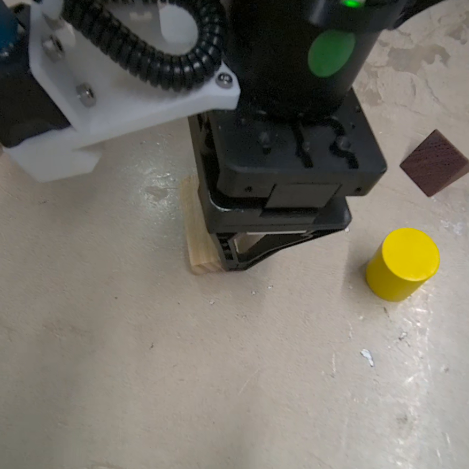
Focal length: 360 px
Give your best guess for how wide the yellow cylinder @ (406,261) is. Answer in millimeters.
28 millimeters

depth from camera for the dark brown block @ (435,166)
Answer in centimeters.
23.5 centimeters

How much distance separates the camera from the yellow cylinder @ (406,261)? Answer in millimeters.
191 millimeters

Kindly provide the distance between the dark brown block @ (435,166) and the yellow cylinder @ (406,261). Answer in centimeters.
8.5 centimeters

